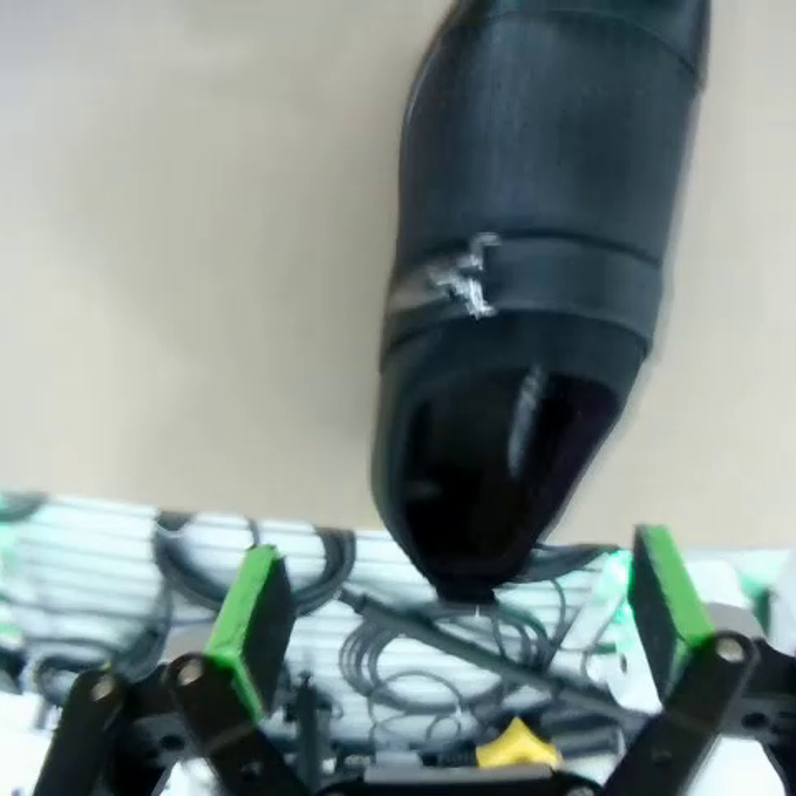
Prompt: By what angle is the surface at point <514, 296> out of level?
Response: approximately 42 degrees

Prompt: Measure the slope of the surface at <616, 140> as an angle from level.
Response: approximately 33 degrees

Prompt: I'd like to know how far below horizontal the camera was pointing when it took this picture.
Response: approximately 57 degrees

